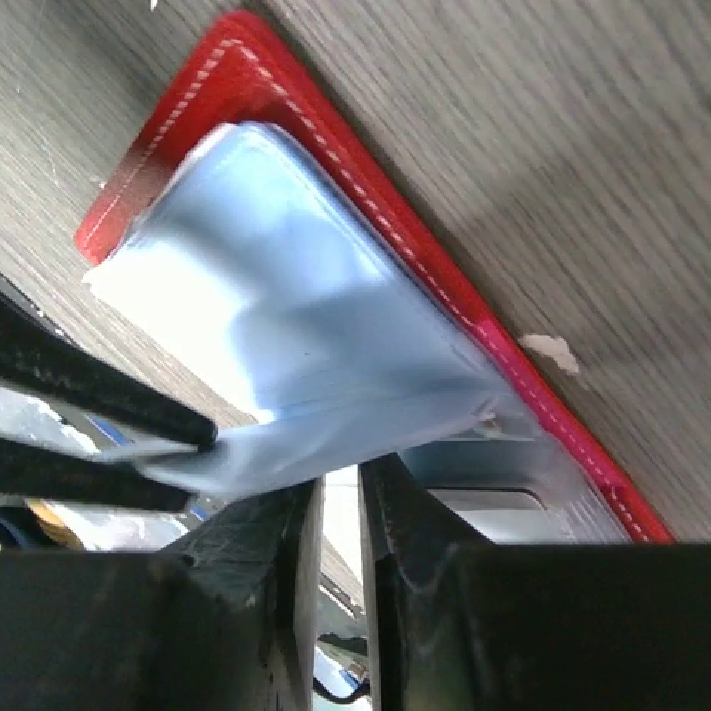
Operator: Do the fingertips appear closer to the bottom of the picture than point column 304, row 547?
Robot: No.
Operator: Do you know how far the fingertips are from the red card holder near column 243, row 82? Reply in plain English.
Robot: Straight-line range from the fingertips to the red card holder: 8.2 cm.
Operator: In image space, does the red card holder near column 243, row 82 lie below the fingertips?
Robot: No.
